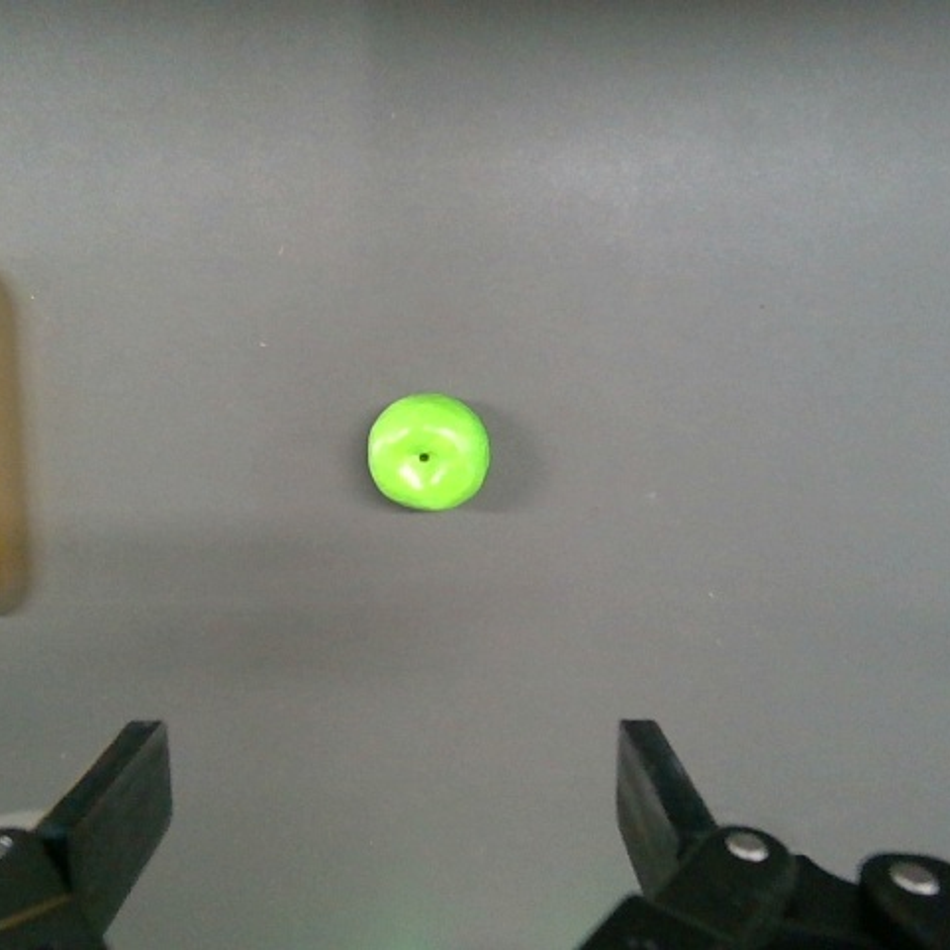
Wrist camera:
breadth of the apple at pixel (430, 444) - 7.5 centimeters
